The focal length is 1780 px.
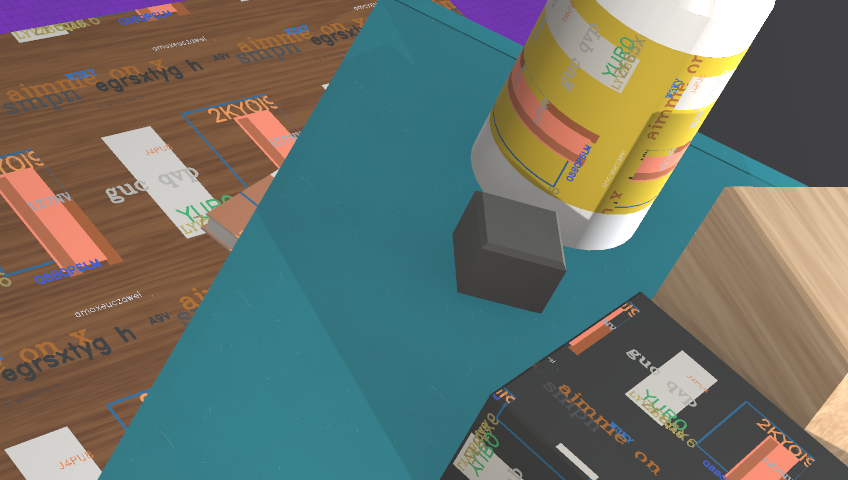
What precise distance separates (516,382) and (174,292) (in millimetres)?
538

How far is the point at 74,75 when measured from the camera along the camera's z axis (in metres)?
1.030

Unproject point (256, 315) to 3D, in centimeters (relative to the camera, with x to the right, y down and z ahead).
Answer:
(-4.3, 1.9, 45.9)

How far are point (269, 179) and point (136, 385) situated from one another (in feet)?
0.590

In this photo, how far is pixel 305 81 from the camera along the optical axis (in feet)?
3.645

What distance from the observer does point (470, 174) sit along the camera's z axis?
53.9 centimetres

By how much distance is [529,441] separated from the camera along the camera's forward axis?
40.7 centimetres

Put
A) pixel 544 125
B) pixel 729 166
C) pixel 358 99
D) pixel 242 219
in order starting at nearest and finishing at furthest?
pixel 544 125
pixel 358 99
pixel 729 166
pixel 242 219

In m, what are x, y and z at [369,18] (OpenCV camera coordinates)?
(-0.018, -0.072, 0.581)

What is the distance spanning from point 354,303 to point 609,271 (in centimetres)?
9.1

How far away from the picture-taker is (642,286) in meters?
0.530

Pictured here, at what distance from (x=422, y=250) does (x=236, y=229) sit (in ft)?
1.555

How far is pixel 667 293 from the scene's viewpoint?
489 millimetres

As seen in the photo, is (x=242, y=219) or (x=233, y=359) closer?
(x=233, y=359)

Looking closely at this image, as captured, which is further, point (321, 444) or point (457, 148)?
point (457, 148)

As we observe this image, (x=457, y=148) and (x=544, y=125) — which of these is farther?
(x=457, y=148)

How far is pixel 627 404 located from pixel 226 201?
582mm

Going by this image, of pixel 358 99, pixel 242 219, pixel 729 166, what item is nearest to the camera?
pixel 358 99

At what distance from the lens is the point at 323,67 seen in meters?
1.129

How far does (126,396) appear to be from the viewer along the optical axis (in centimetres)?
86.5

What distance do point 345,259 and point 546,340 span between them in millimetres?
60

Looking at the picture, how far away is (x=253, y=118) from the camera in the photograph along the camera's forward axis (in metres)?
1.064

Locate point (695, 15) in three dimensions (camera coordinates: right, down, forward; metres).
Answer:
(0.073, -0.060, 0.477)
